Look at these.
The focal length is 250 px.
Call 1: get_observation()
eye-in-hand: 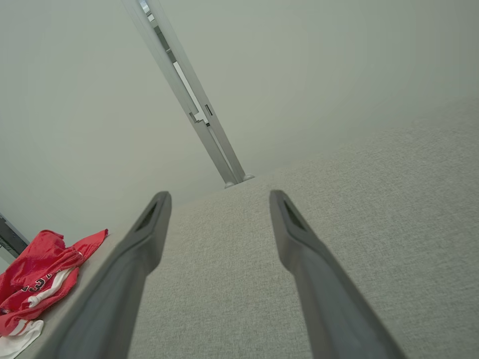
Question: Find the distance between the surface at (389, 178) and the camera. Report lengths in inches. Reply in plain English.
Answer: Estimated at 12.8 inches.

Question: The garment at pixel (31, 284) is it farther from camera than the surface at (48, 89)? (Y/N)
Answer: N.

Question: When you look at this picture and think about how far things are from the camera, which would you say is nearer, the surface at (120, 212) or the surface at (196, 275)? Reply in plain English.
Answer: The surface at (196, 275) is closer.

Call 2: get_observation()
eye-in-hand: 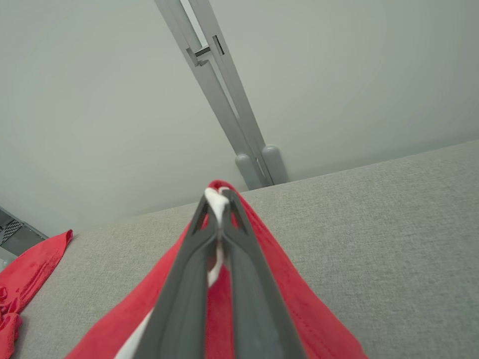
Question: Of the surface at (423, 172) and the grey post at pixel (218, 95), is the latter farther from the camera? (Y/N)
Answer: Y.

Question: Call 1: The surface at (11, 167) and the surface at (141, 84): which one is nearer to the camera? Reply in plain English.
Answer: It's the surface at (141, 84).

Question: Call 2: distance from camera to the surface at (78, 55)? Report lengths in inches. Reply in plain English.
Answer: Depth: 18.1 inches.

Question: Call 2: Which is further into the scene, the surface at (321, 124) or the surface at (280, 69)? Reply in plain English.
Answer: The more distant is the surface at (321, 124).

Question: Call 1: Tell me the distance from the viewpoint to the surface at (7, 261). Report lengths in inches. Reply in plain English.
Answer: Maybe 31.0 inches.

